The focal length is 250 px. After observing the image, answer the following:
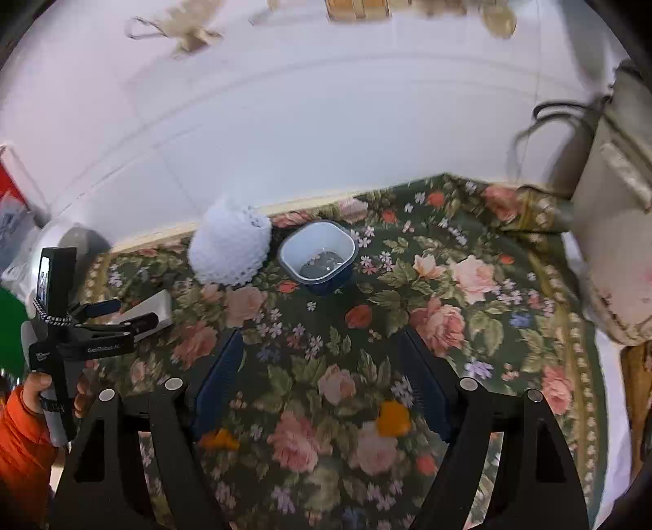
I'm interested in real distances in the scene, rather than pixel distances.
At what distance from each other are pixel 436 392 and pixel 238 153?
261mm

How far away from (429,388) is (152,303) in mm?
327

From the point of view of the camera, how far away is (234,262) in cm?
25.3

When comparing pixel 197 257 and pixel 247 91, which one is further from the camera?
pixel 197 257

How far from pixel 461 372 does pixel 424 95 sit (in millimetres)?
250

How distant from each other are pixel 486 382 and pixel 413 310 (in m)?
0.100

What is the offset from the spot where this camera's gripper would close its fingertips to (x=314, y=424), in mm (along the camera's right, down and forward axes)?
(-5, 94, 53)

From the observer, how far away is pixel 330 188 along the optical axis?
0.272 m

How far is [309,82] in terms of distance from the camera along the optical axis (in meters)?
0.175

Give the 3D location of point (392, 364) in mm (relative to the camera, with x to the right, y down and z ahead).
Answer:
(63, 83, 199)

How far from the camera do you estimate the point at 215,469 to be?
0.164 meters

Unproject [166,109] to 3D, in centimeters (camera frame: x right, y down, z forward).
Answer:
(-15.4, -16.1, 17.9)

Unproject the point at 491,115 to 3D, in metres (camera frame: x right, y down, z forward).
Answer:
(0.177, -0.158, 0.175)

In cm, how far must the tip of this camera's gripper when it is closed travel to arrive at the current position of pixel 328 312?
11.3

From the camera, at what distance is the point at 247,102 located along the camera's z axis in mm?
187

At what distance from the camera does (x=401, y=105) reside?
18.7 cm

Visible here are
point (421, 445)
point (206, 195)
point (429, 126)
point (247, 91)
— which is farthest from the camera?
point (206, 195)

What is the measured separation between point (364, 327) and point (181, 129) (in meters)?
0.271

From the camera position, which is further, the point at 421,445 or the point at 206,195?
the point at 206,195

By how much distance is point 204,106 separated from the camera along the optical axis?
0.606 ft

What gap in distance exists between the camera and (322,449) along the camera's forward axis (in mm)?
167

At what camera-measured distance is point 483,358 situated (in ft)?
0.588

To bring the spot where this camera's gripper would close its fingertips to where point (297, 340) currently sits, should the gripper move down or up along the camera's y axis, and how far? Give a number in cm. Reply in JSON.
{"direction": "down", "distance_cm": 3.1}

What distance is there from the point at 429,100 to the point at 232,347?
0.817ft

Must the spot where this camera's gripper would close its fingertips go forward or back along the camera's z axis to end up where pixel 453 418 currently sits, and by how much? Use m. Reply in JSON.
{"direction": "back", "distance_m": 0.072}

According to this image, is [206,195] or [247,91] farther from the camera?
[206,195]

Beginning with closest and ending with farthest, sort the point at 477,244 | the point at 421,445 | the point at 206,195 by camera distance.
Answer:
the point at 421,445, the point at 477,244, the point at 206,195
